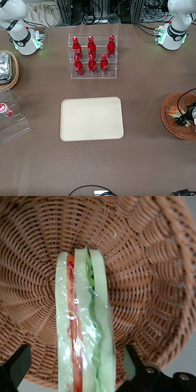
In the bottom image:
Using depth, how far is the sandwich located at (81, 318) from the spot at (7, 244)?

approximately 13.8 centimetres

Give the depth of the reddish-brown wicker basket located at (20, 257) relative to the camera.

approximately 19.4 centimetres

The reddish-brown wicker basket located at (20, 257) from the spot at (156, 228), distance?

approximately 15.7 centimetres

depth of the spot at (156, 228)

approximately 14.2 centimetres

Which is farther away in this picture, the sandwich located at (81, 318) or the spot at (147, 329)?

the spot at (147, 329)

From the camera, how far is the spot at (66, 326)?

approximately 13.6 centimetres

